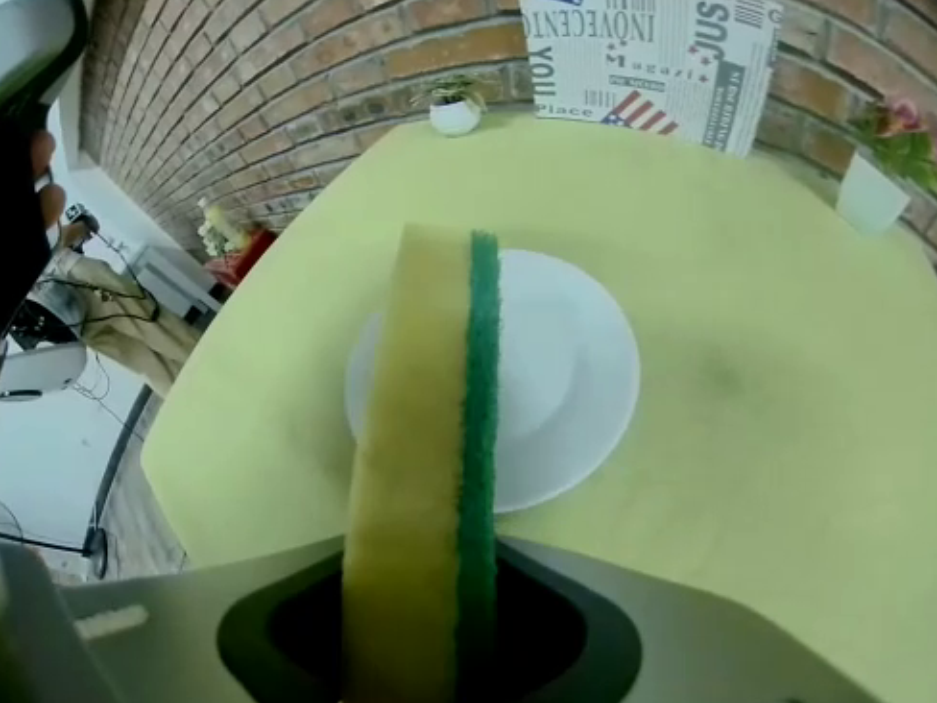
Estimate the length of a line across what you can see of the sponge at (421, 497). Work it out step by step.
True size ≈ 4.2 cm
Edge pixels: (352, 496), (492, 499)
Size in pixels = √((492 − 352)² + (499 − 496)²) = 140 px
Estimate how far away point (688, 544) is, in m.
0.093
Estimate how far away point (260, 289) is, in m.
0.262
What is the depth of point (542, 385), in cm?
14.0
